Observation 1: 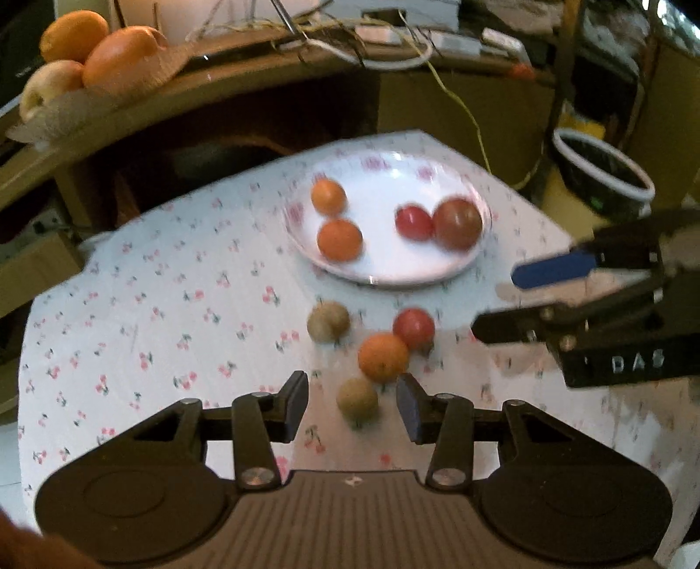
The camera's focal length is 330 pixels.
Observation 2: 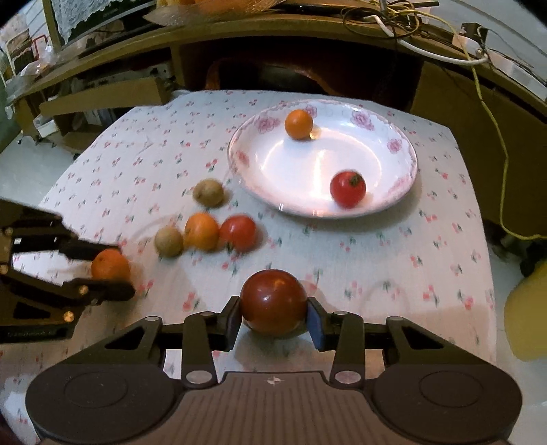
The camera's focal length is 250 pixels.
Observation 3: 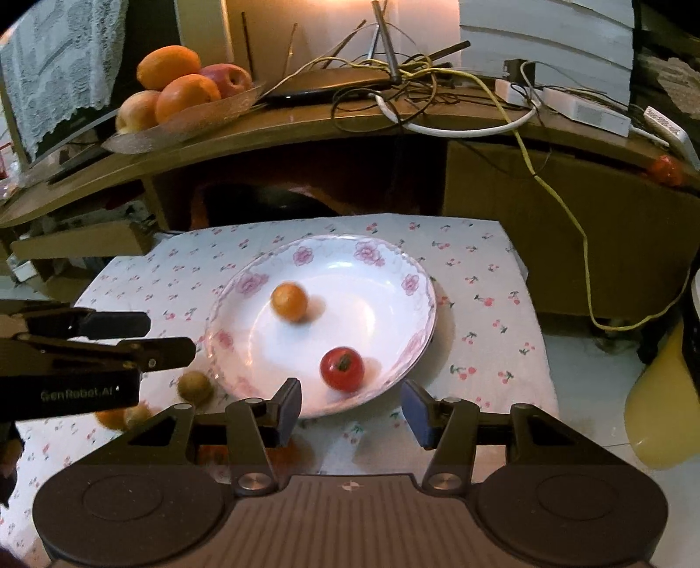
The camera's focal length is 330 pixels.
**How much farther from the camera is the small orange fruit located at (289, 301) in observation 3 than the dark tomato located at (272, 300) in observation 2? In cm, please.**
13.9cm

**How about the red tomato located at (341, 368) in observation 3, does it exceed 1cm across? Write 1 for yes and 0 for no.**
1

